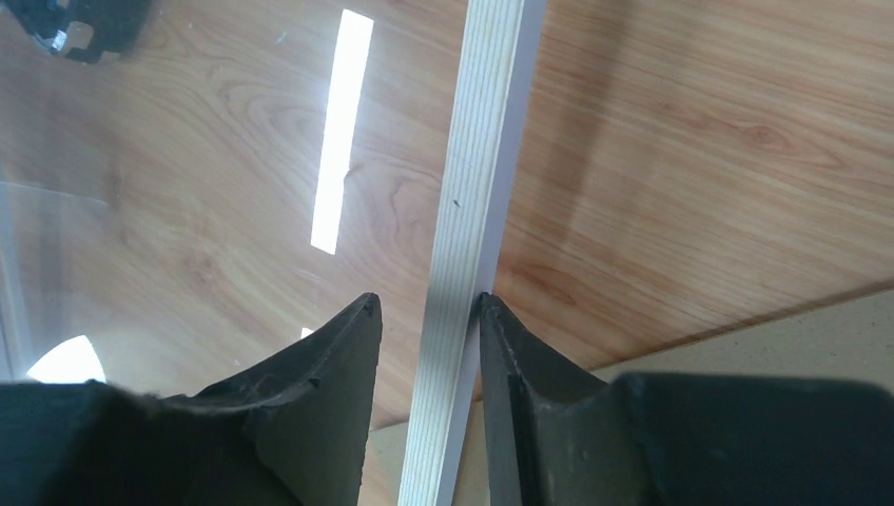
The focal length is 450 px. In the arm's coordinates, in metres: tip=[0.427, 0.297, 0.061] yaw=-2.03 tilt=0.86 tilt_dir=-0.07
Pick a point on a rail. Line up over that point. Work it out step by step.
Rail: at (480, 137)
Where the gripper would land: (424, 305)
Offset right in the picture: about 0.023 m
Offset up in the picture: about 0.051 m
Picture right, in the arm's axes = (cos(yaw), sin(yaw)) = (cos(-2.03), sin(-2.03)) = (-0.443, -0.896)
Picture up, in the arm's axes = (-sin(yaw), cos(yaw)) = (0.896, -0.443)
Move = offset right * picture right + offset up * picture up = 0.023 * (-0.443, -0.896) + 0.051 * (0.896, -0.443) = (0.036, -0.043) m
New position = tip + move = (0.427, 0.297) + (0.036, -0.043) = (0.463, 0.254) m
Length of the move = sqrt(0.036^2 + (-0.043)^2) = 0.056 m
Lined up before the move (within 0.02 m)? 0.056 >= 0.02, so no
